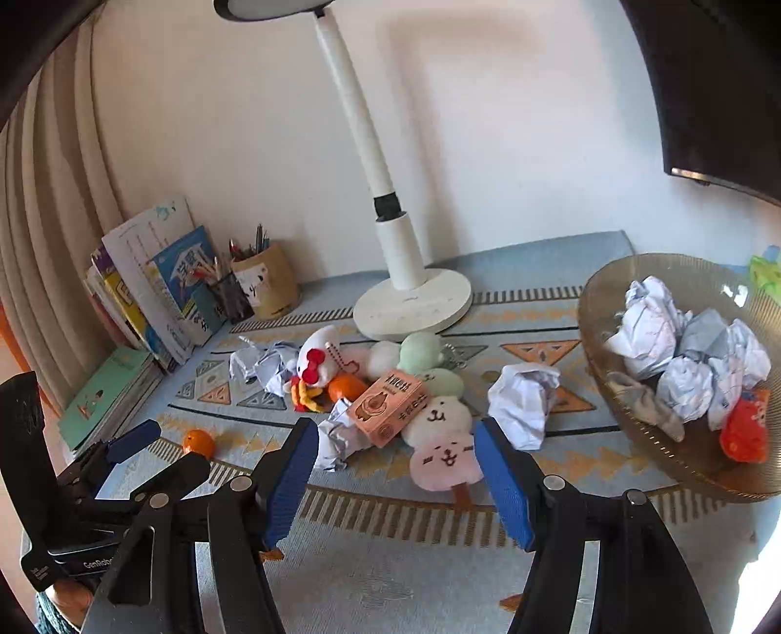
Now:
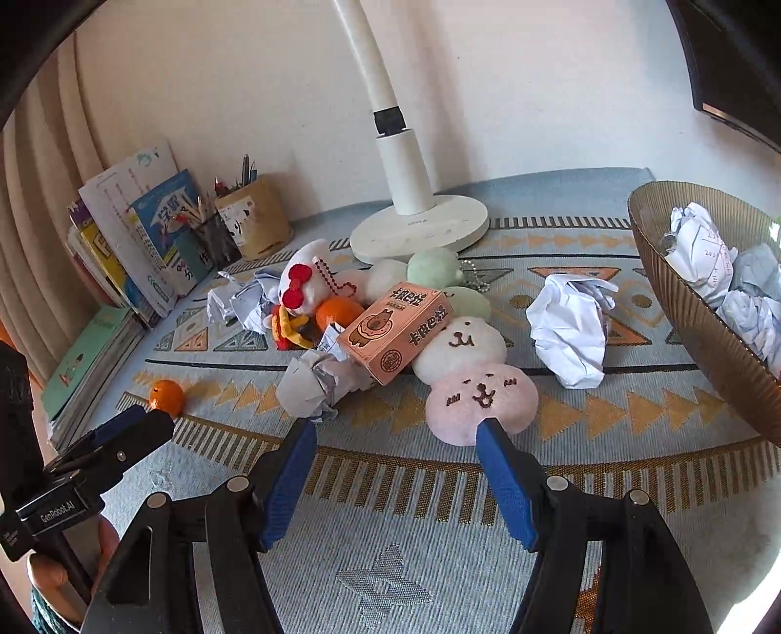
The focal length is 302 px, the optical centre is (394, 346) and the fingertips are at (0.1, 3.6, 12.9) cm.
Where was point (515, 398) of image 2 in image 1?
[470, 460]
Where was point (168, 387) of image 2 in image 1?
[200, 436]
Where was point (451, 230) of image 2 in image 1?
[438, 310]
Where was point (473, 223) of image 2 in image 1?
[457, 303]
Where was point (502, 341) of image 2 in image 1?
[468, 415]
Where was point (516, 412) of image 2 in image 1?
[471, 469]
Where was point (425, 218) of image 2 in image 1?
[417, 295]
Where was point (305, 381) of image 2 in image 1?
[323, 444]
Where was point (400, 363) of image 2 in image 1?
[392, 433]
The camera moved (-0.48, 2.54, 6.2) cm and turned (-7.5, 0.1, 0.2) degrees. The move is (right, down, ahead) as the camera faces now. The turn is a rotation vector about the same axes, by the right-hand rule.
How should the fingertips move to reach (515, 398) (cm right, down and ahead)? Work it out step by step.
Match in image 1: (470, 460)
Lens distortion: small
With the camera's turn undone = (470, 460) rotated by (7.5, -0.1, -0.2) degrees = (467, 416)
Parallax in x = 467 - 515 = -48 px
Pixels from centre = 467 - 394 = 73 px
Depth = (focal length * move right - pixels from centre * move ahead) / parallax = (302 * (-0.48) - 73 * 6.2) / (-48) = (-144.96 - 452.6) / (-48) = -597.56 / (-48) = 12.4 cm
Right of the camera ≈ 5.4 cm
Down from the camera ≈ 2.3 cm
From the fingertips = (right, down, depth) - fingertips = (5.4, 2.3, 12.4) - (0.1, 3.6, 12.9) = (5.3, -1.3, -0.5) cm
Would closing now pinch that exact spot? no
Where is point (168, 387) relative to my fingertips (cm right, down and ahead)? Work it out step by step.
Match in image 1: (200, 436)
Lens distortion: too large to triangulate
Estimated depth ≈ 21.5 cm
Right of the camera ≈ -20.5 cm
Down from the camera ≈ 3.8 cm
From the fingertips = (right, down, depth) - fingertips = (-20.5, 3.8, 21.5) - (0.1, 3.6, 12.9) = (-20.6, 0.2, 8.6) cm
Would closing now pinch that exact spot? no
